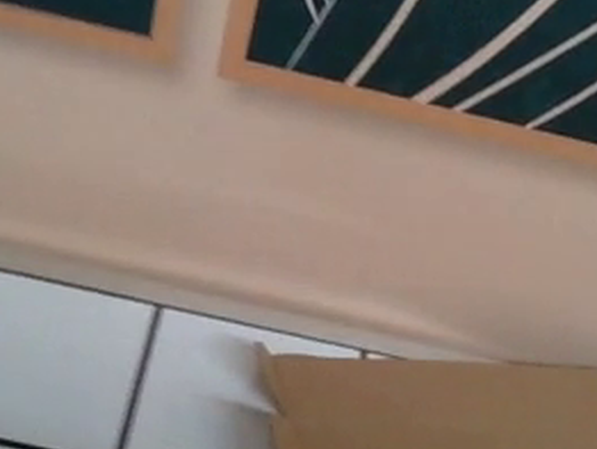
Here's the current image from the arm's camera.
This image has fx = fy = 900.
Estimate how far the spot at (x=468, y=44) lies from the spot at (x=158, y=258) in the physical scene. In cm, please. Tell me briefly. Answer: The real-world distance between the spot at (x=158, y=258) and the spot at (x=468, y=44) is approximately 18.0 cm.
I want to know how far the spot at (x=78, y=42) is from the camera. In cm, please. Tell me briefly. Answer: The camera sees the spot at (x=78, y=42) at a depth of 39.6 cm.
What is the true 3D distance from the spot at (x=422, y=121) to the spot at (x=78, y=42) in cm? Tell me briefly. Answer: The spot at (x=422, y=121) and the spot at (x=78, y=42) are 15.5 cm apart.
Depth of the spot at (x=219, y=7) from the viewer in cm? Tell me briefly. Answer: The z-distance from the camera to the spot at (x=219, y=7) is 38.5 cm.
Find the depth of the spot at (x=304, y=135). In cm, please. Tell me briefly. Answer: The camera is separated from the spot at (x=304, y=135) by 41.4 cm.
